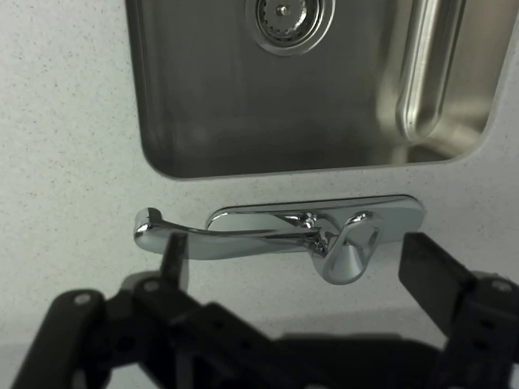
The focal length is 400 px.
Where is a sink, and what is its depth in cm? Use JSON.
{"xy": [311, 119], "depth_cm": 55.1}
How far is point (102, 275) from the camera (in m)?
0.475
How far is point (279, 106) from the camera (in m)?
0.543
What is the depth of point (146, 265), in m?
0.476
